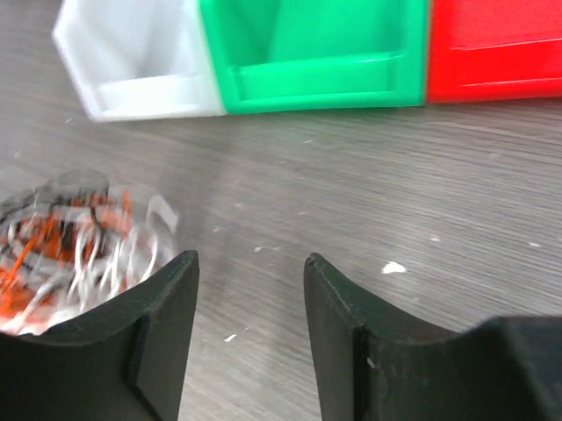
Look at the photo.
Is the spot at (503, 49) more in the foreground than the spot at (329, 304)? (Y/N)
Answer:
N
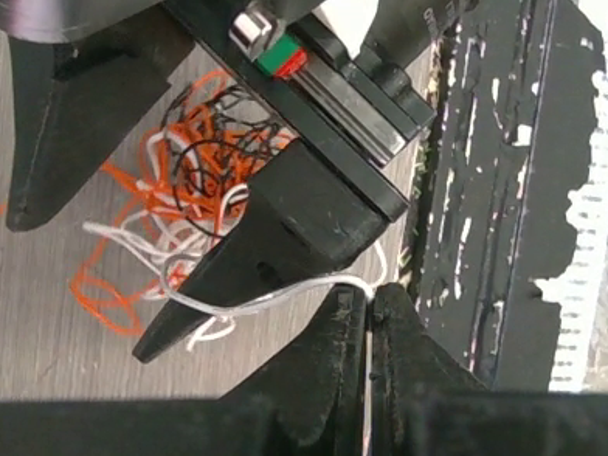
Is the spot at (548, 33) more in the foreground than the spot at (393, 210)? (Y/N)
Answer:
N
